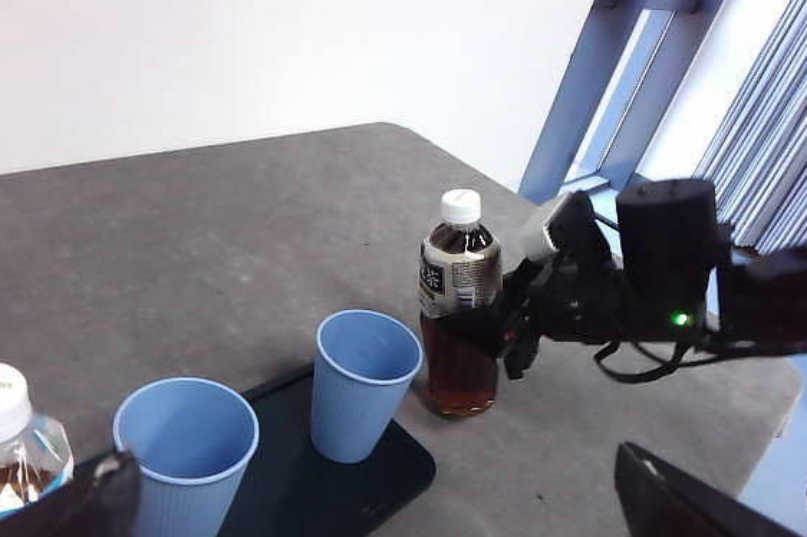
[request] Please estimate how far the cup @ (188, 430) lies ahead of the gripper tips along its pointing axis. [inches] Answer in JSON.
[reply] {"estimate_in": 10.8}
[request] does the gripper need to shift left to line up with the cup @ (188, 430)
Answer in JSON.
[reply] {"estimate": true}
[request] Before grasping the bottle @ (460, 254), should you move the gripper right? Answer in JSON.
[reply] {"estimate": true}
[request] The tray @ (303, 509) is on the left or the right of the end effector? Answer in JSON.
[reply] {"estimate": "left"}
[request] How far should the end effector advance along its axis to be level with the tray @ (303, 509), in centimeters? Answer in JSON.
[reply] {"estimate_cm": 31.0}
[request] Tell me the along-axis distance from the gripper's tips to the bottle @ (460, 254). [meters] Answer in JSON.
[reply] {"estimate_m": 0.388}
